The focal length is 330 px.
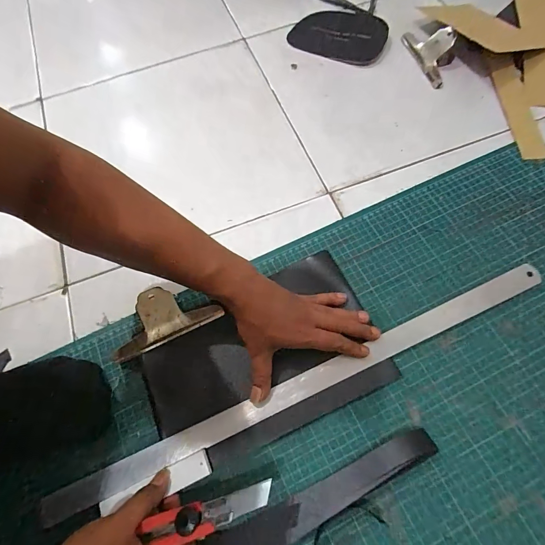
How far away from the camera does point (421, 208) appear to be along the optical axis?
1.552ft

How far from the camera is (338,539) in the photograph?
1.075ft

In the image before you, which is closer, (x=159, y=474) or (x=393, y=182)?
(x=159, y=474)

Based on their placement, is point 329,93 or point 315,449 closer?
point 315,449

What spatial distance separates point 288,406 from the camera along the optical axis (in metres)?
0.376

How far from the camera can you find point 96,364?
41.2 cm

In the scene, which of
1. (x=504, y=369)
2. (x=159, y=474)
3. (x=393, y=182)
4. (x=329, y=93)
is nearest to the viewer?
(x=159, y=474)

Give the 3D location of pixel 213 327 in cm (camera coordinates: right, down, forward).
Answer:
(-7.3, 6.8, 41.1)

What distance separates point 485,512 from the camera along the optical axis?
1.093 feet

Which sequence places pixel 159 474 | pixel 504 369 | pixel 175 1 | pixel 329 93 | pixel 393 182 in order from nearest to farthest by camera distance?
pixel 159 474 → pixel 504 369 → pixel 393 182 → pixel 329 93 → pixel 175 1

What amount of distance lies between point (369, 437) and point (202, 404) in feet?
0.629

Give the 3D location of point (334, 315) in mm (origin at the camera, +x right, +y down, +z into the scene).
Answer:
(72, 50, 386)

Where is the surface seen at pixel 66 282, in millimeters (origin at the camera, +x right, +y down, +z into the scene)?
(-287, 14, 461)

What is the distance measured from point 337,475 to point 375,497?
4.3cm

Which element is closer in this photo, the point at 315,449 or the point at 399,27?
the point at 315,449

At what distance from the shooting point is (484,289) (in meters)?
0.410

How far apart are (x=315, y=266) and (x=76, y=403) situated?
337 millimetres

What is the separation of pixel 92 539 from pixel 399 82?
2.383 feet

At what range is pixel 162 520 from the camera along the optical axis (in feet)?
0.976

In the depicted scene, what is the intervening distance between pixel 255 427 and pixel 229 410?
3.5cm

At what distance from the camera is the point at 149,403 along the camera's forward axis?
39.2 centimetres

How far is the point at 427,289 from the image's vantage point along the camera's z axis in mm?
427

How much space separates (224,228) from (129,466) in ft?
1.034
